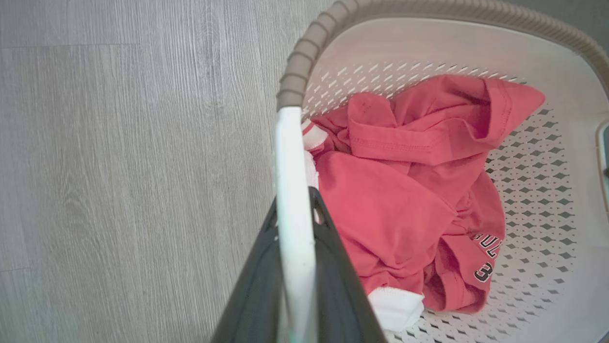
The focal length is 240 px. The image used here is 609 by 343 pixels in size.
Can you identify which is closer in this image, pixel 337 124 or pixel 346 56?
pixel 346 56

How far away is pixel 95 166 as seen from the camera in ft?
1.092

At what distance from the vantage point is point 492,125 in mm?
172

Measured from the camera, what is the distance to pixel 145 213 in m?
0.352

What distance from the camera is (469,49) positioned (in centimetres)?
14.5

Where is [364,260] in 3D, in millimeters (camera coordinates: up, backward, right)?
(-66, -179, 45)

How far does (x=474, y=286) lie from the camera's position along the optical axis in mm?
208

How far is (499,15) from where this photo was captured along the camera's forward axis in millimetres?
116

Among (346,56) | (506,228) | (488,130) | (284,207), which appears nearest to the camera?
(284,207)

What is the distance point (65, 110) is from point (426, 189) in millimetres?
468

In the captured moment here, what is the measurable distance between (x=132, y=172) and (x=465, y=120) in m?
0.419

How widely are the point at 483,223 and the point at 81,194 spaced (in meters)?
0.512

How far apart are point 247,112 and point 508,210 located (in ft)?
1.224

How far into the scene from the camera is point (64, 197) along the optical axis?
322 millimetres

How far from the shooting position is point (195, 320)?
0.376 m

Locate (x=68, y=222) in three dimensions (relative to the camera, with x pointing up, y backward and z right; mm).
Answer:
(-73, -324, -336)

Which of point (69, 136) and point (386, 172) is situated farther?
point (69, 136)

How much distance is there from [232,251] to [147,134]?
0.736 ft

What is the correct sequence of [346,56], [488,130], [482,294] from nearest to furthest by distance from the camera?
[346,56] < [488,130] < [482,294]

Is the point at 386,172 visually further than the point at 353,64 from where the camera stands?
Yes

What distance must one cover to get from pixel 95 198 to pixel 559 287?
1.812ft

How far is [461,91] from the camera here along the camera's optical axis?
7.12 inches

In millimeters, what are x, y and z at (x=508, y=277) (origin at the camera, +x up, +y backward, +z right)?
(-106, -229, 202)
